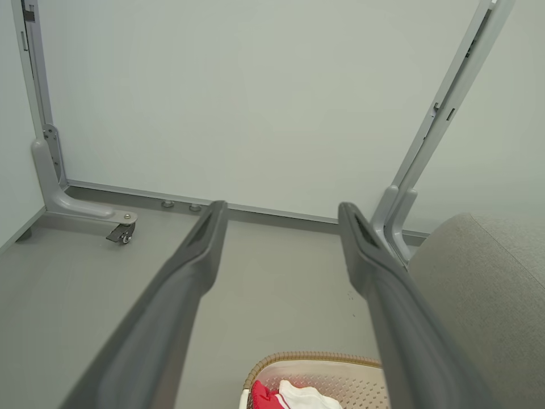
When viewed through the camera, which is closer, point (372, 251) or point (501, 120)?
point (372, 251)

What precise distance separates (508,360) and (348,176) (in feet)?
1.767

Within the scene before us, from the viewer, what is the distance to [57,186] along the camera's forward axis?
0.650m

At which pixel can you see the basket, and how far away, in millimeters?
(331, 375), 472 millimeters

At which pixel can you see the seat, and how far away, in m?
(523,295), 0.446 m

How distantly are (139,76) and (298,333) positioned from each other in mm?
695

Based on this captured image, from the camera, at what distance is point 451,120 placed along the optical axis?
74.6cm

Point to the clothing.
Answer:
[297,396]

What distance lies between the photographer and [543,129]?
77.6 cm

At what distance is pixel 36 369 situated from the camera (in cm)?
47.2

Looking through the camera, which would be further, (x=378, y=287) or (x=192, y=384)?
(x=192, y=384)

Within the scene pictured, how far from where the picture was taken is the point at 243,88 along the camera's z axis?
26.13 inches

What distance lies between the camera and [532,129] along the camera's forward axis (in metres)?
0.774

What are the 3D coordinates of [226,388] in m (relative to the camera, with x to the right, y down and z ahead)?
(-0.084, 0.341, 0.520)

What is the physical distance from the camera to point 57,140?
27.20 inches

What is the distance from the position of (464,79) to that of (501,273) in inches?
19.49

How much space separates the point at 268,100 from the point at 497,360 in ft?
2.260

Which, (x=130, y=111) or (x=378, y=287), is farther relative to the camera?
(x=130, y=111)

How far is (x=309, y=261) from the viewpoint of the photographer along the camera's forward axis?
0.835m

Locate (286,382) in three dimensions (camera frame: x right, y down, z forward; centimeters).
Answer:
(2.3, 28.1, 44.2)
